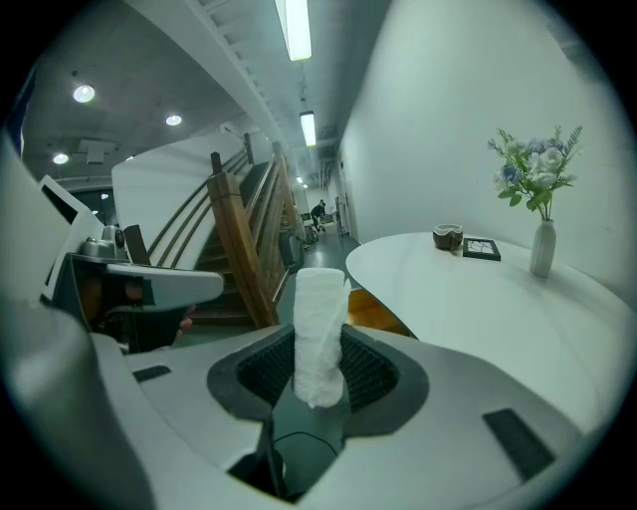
So how far away from us is the roll at (318, 328) in this picture?
1) 1.3 centimetres
2) 9.3 centimetres
3) 2.4 centimetres
4) 4.8 centimetres
Answer: 2) 9.3 centimetres
In this photo, does the point at (368, 320) lie less than 100 centimetres from the point the shot was taken from?
1) No
2) Yes
Answer: 2) Yes
The point at (448, 332) is it farther from camera than the point at (300, 370)?
1) Yes
2) No
Answer: 1) Yes
Camera distance of the point at (292, 244)?
1) 232.8 centimetres
2) 383.4 centimetres
Answer: 1) 232.8 centimetres
I'm wondering how far the point at (300, 370) is from the roll at (318, 328).
1) 2.0 centimetres
2) 3.5 centimetres
3) 6.2 centimetres
Answer: 2) 3.5 centimetres
Give the depth of the point at (388, 270) relative to the camera.
1) 71.8 centimetres
2) 38.1 centimetres
3) 135.1 centimetres
4) 20.3 centimetres
Answer: 2) 38.1 centimetres
